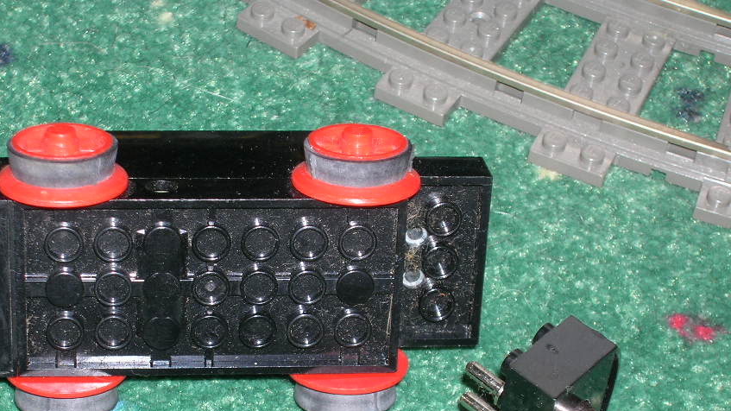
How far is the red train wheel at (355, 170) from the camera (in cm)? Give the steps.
Edge pixels: (290, 176), (420, 176)
Real size: about 2.1 cm
Size in pixels = 420 - 290 = 130 px
Focal length: about 1990 px
Depth = focal length * real size / size in pixels = 1990 * 2.1 / 130 = 32.1 cm
